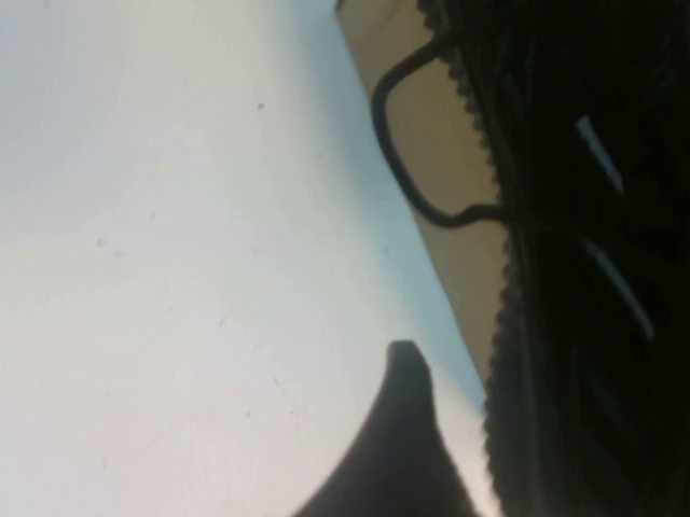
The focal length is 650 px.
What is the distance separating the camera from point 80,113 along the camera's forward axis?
369 millimetres

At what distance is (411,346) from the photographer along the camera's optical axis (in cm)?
41.7

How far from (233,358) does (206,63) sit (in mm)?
181

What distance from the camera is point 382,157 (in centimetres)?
43.2

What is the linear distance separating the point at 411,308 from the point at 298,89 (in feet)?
0.522

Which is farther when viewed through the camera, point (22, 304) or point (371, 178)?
point (371, 178)

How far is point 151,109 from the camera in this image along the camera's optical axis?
383mm

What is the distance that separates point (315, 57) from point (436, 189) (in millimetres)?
121

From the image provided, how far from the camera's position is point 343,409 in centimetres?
39.5

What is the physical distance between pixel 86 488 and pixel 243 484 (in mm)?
82

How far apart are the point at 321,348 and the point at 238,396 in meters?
0.058

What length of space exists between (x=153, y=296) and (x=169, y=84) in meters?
0.128

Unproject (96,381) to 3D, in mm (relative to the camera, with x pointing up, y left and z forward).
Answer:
(-62, 128, 351)

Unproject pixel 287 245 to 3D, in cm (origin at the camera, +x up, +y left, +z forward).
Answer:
(1.3, 3.0, 40.0)

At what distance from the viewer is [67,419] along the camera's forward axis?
34.3 cm

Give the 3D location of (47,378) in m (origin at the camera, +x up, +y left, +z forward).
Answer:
(-0.059, 0.151, 0.342)

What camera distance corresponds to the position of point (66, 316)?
0.350m

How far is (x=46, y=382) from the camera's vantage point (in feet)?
1.122

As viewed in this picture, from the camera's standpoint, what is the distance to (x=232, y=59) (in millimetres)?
405
